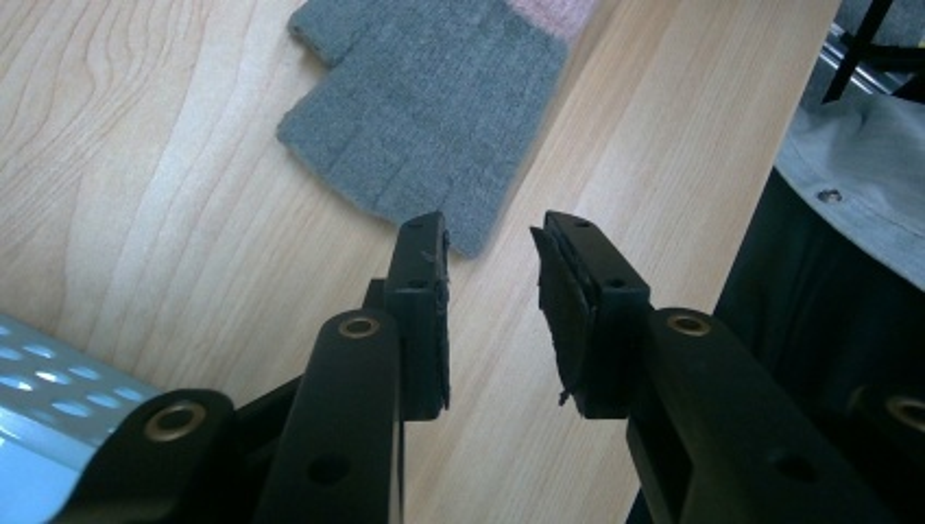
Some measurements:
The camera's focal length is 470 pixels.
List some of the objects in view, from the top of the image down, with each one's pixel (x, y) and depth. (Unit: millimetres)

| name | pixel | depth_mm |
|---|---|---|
| gray knit glove | [426, 105] | 200 |
| light blue plastic basket | [57, 405] | 120 |

